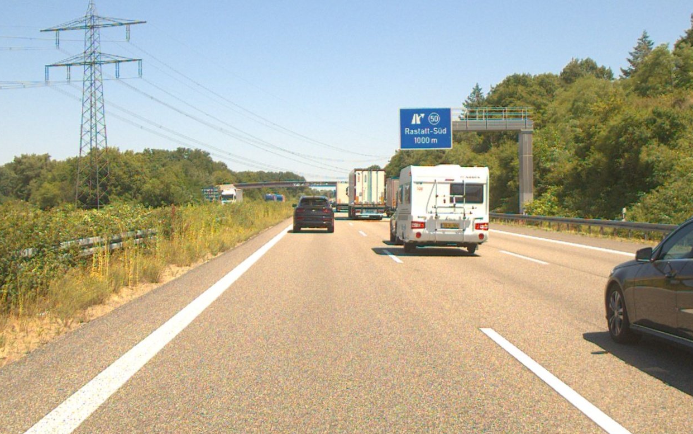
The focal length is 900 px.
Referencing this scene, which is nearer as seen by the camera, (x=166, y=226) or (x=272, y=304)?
(x=272, y=304)

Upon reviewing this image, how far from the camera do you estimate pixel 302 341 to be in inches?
388

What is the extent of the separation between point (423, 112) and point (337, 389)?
202 ft

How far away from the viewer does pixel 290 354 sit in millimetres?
8945

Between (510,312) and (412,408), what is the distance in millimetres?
6097

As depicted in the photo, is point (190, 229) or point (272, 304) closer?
point (272, 304)

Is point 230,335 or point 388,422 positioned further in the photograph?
point 230,335

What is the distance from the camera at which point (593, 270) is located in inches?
798

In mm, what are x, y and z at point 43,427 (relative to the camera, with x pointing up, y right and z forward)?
(-1330, -2009, 6005)

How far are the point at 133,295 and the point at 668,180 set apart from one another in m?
37.5

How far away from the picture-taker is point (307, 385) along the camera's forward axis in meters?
7.43

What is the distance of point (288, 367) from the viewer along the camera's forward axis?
27.2 feet

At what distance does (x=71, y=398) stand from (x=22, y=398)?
0.39 m

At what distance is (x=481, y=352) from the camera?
9176mm

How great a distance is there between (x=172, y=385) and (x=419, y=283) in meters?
9.69

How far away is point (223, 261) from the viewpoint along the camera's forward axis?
22257 mm

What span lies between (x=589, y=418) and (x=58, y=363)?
4812 mm

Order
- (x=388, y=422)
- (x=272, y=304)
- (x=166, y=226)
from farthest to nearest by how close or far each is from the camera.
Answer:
(x=166, y=226) → (x=272, y=304) → (x=388, y=422)

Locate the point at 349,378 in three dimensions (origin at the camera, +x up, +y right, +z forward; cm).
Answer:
(-133, 3, 779)

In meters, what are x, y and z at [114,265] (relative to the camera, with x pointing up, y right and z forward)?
(-0.89, -4.48, 17.38)

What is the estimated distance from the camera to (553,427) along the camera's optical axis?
6.20 m

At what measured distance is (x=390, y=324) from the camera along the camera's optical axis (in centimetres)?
1120

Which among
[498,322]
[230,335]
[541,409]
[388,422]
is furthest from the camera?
[498,322]
